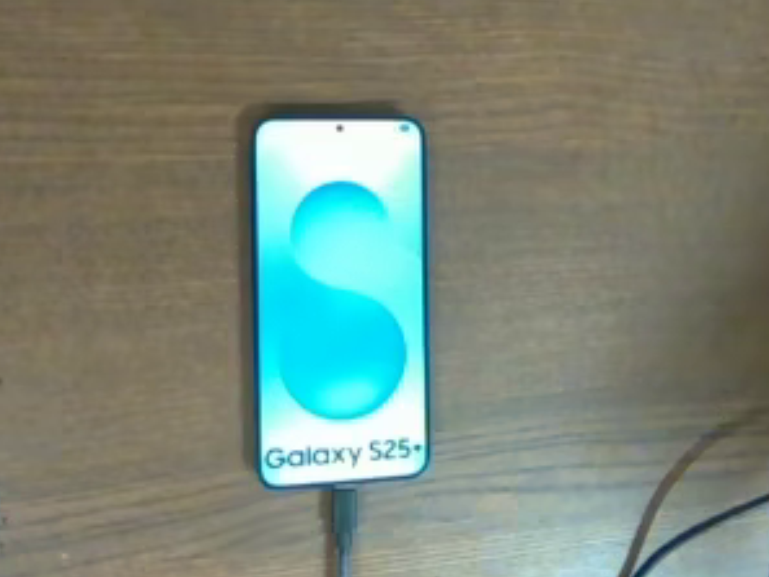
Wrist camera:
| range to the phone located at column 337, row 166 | 362 mm |
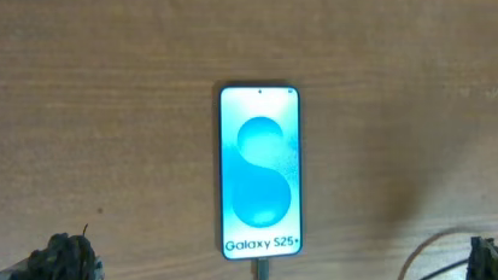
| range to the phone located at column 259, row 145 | 362 mm |
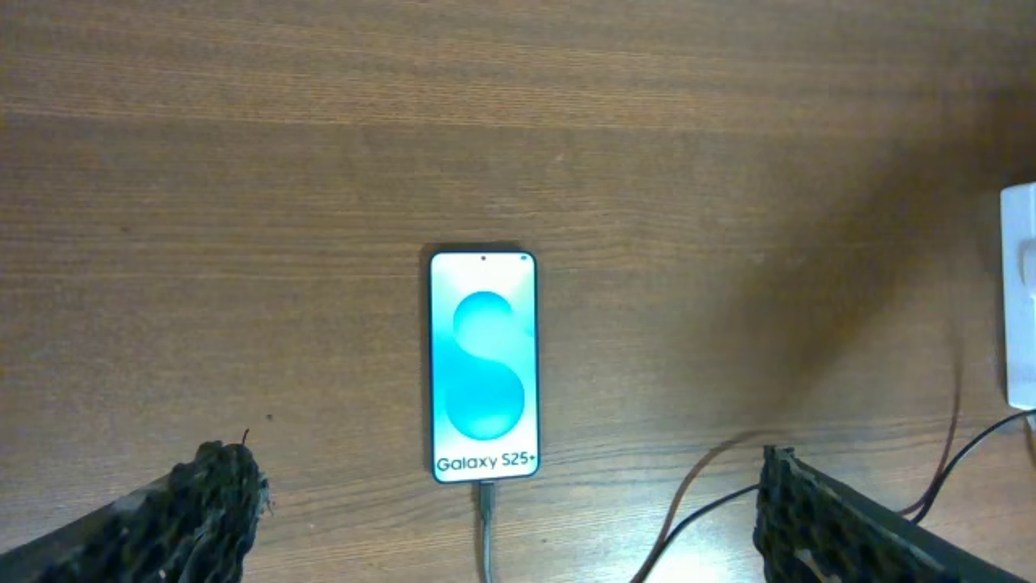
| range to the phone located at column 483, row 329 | 363 mm |
